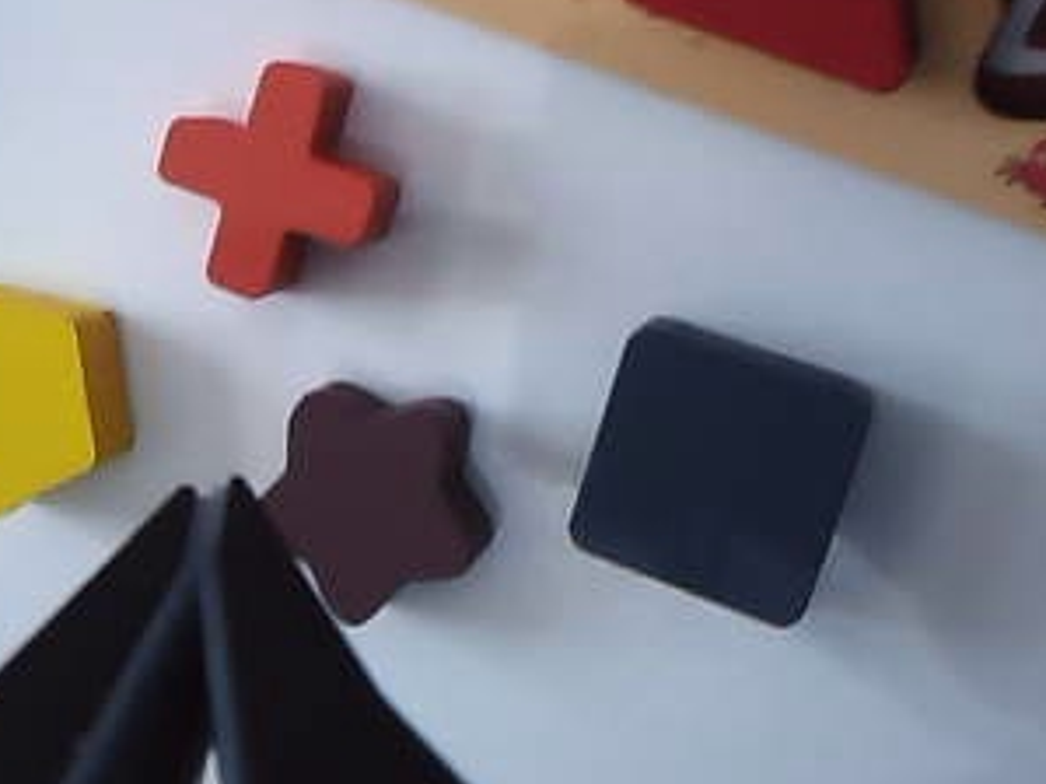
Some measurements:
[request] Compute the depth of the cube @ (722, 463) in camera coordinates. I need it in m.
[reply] 0.207 m
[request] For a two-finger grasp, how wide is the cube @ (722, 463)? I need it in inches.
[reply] 1.2 in
